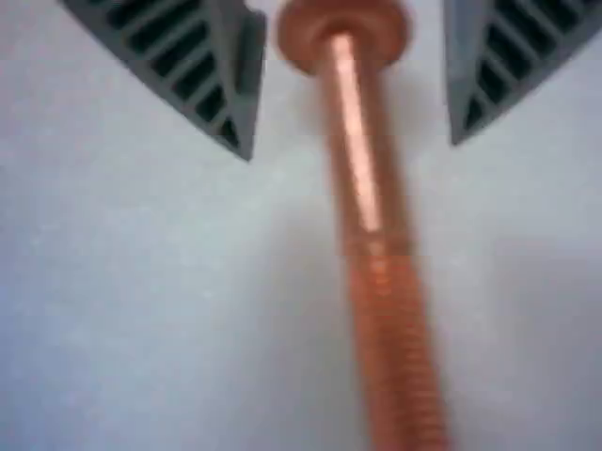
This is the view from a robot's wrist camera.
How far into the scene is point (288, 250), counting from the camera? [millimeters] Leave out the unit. 141
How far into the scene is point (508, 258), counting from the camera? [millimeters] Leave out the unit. 137
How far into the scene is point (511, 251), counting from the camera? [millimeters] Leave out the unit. 135
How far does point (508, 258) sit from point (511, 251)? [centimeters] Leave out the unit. 0.3
